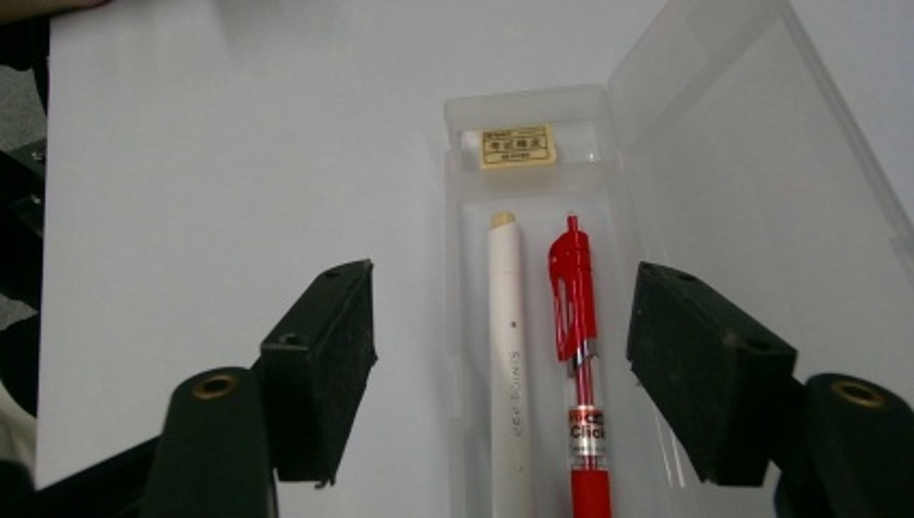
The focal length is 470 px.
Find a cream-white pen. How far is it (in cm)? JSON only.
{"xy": [511, 348], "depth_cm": 16.8}
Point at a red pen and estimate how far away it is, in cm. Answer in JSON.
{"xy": [576, 357], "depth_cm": 16.3}
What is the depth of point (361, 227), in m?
0.21
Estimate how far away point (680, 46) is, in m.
0.17
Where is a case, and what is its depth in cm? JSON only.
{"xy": [468, 268], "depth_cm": 19.4}
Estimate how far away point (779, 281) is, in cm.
14.8
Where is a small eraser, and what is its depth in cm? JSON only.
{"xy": [518, 145], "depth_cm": 20.5}
